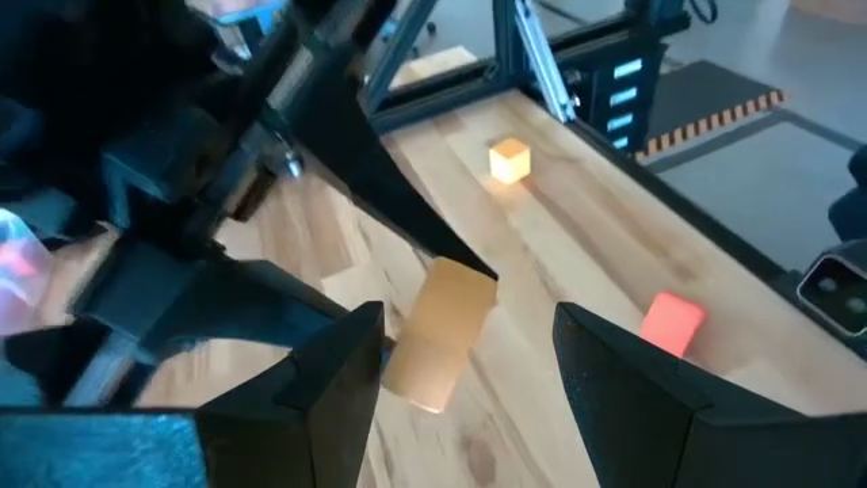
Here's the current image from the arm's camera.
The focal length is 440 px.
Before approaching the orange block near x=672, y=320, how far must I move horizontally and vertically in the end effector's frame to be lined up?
14.9 cm right, then 9.2 cm down

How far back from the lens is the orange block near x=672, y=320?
29.6 cm

